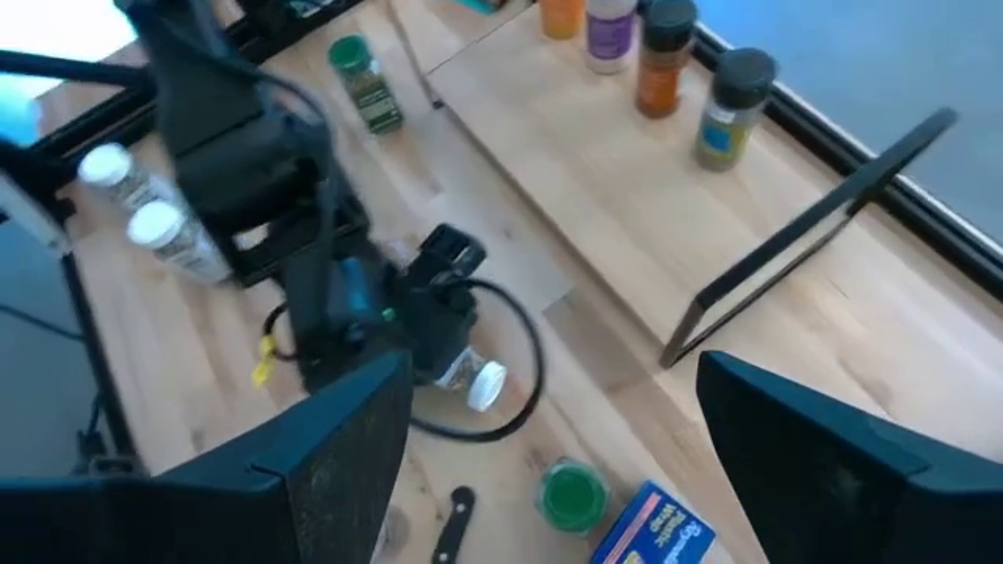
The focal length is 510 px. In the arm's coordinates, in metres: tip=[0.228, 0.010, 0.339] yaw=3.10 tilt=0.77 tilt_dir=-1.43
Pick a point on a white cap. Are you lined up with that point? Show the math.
White cap: at (489, 381)
Going straight down, the gripper lands at: (594, 463)
Error right in the image ≈ -0.085 m
Error up in the image ≈ 0.066 m
Image right, in the arm's axes = (cos(yaw), sin(yaw)) = (cos(3.10), sin(3.10)) = (-0.999, 0.042)
Image up, in the arm's axes = (-sin(yaw), cos(yaw)) = (-0.042, -0.999)
Move = error right × image right + error up × image up = -0.085 × (-0.999, 0.042) + 0.066 × (-0.042, -0.999) = (0.082, -0.070) m
Target = tip + move = (0.228, 0.010) + (0.082, -0.070) = (0.310, -0.060) m
Length of the move = √(0.082² + (-0.070)²) = 0.108 m
Lined up (within 0.02 m)? 0.108 ≥ 0.02, so no
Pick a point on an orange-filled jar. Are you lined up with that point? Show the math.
Orange-filled jar: at (677, 28)
Going straight down, the gripper lands at: (594, 463)
Error right in the image ≈ 0.088 m
Error up in the image ≈ 0.319 m
Image right, in the arm's axes = (cos(yaw), sin(yaw)) = (cos(3.10), sin(3.10)) = (-0.999, 0.042)
Image up, in the arm's axes = (-sin(yaw), cos(yaw)) = (-0.042, -0.999)
Move = error right × image right + error up × image up = 0.088 × (-0.999, 0.042) + 0.319 × (-0.042, -0.999) = (-0.101, -0.315) m
Target = tip + move = (0.228, 0.010) + (-0.101, -0.315) = (0.127, -0.305) m
Length of the move = √((-0.101)² + (-0.315)²) = 0.331 m
Lined up (within 0.02 m)? 0.331 ≥ 0.02, so no
